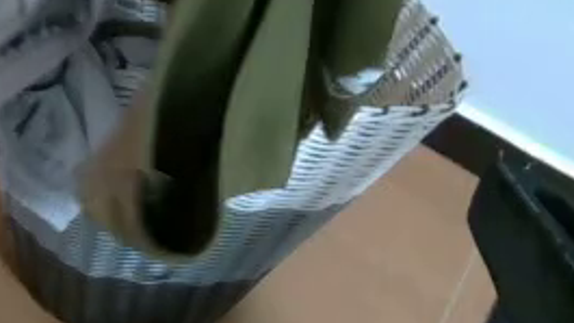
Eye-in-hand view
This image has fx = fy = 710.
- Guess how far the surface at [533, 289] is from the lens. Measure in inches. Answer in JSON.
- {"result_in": 6.8}
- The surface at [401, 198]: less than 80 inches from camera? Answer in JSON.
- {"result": true}
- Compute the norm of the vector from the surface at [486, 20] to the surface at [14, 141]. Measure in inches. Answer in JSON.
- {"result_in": 34.1}
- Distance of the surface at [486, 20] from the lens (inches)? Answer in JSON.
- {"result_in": 47.0}
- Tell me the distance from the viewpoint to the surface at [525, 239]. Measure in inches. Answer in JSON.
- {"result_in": 7.0}
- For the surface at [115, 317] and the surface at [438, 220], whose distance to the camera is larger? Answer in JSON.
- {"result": "surface at [438, 220]"}
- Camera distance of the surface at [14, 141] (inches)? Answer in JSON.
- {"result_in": 20.6}
